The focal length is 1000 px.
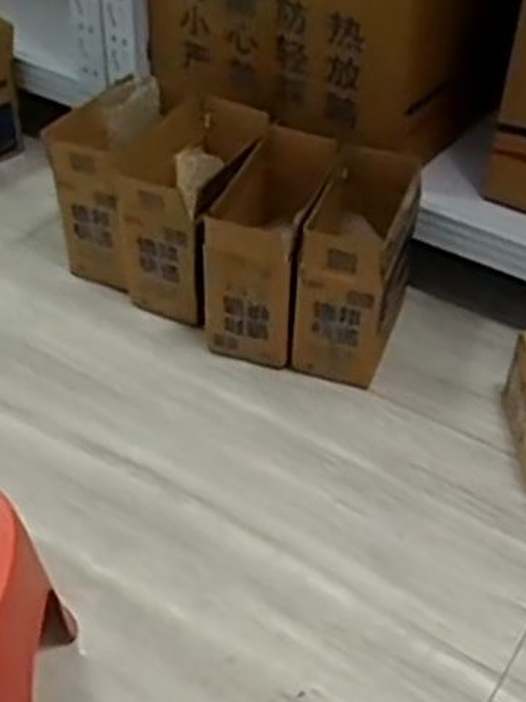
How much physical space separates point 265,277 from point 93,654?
45.4 cm

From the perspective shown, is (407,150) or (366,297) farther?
(407,150)

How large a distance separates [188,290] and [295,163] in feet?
0.70

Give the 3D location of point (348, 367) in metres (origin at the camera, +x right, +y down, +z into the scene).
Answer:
(0.099, 0.020, 1.145)

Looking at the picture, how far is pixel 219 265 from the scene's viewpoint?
1127mm

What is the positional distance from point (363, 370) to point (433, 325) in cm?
18.5

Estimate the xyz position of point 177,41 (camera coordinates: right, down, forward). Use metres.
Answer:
(-0.114, -0.415, 1.363)

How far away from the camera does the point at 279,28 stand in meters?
1.23

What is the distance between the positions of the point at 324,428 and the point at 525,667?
34.8 centimetres

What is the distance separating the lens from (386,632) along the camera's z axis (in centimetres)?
91.5

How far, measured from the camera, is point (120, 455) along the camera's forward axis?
108.0cm

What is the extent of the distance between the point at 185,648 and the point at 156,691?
0.05 meters

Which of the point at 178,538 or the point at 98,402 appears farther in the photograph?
the point at 98,402

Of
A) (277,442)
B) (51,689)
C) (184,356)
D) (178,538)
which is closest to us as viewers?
(51,689)

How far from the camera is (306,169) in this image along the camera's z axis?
1265mm

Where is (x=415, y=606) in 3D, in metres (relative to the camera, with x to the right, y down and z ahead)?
(0.146, 0.244, 0.937)

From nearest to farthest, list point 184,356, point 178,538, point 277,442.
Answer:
1. point 178,538
2. point 277,442
3. point 184,356

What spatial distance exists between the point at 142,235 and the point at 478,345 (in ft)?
1.42

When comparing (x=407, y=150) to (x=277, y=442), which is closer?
(x=277, y=442)

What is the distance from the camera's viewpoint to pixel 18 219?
55.77 inches

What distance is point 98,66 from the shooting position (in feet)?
4.75

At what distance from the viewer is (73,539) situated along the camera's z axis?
986mm

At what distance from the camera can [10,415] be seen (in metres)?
1.11
